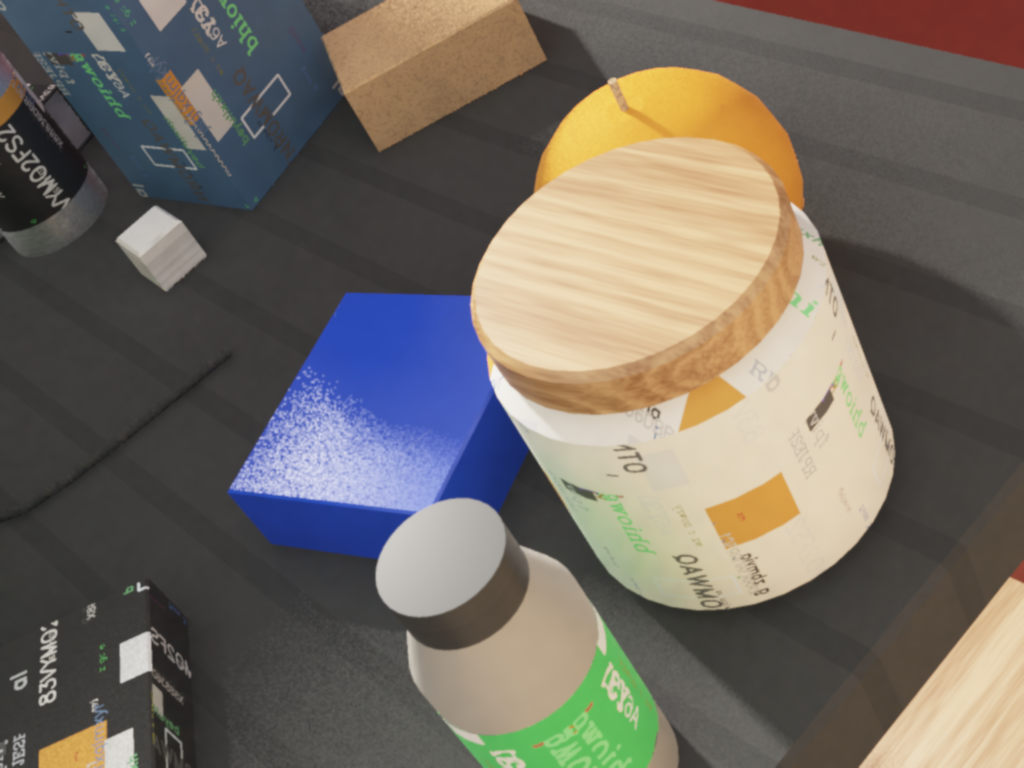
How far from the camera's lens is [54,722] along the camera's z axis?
447mm

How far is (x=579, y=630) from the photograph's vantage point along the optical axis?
1.119 ft

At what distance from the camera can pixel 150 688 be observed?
44.1 centimetres

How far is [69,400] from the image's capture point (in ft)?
1.94

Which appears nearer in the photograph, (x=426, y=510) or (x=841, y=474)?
(x=426, y=510)

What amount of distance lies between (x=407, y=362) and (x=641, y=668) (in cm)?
12.6

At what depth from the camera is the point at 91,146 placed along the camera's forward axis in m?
0.72

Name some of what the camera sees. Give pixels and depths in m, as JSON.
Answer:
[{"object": "cube", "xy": [161, 248], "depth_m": 0.603}, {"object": "jar", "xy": [686, 372], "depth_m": 0.347}]

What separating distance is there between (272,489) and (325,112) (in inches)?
9.04

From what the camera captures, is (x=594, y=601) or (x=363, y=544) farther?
(x=363, y=544)

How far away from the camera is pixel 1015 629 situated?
1.13m

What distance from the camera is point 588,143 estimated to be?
444mm

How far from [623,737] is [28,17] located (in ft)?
1.25

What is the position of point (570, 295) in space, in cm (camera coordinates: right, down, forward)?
(1.4, -2.1, 36.9)

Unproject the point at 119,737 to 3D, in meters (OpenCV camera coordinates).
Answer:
(-0.107, 0.097, 0.433)

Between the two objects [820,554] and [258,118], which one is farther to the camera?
[258,118]

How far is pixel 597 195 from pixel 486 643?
0.12 metres

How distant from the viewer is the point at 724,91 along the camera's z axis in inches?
17.57
